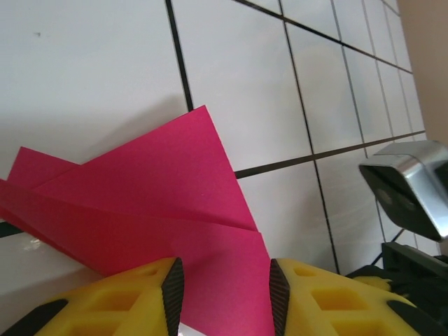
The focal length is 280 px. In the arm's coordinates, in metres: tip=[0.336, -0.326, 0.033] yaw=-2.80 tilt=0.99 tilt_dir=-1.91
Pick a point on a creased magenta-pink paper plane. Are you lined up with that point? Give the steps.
Creased magenta-pink paper plane: at (175, 203)
Going straight down, the gripper lands at: (192, 267)
Gap right in the picture ≈ -0.008 m
Gap up in the picture ≈ 0.024 m
Picture right, in the arm's axes = (cos(yaw), sin(yaw)) = (cos(-2.80), sin(-2.80)) = (-0.942, -0.335)
Picture up, in the arm's axes = (-sin(yaw), cos(yaw)) = (0.335, -0.942)
Move = gap right × picture right + gap up × picture up = -0.008 × (-0.942, -0.335) + 0.024 × (0.335, -0.942) = (0.016, -0.020) m
Goal = tip + move = (0.336, -0.326) + (0.016, -0.020) = (0.352, -0.346) m
Length of the move = √(0.016² + (-0.020)²) = 0.026 m
Lined up (within 0.02 m)? 0.026 ≥ 0.02, so no
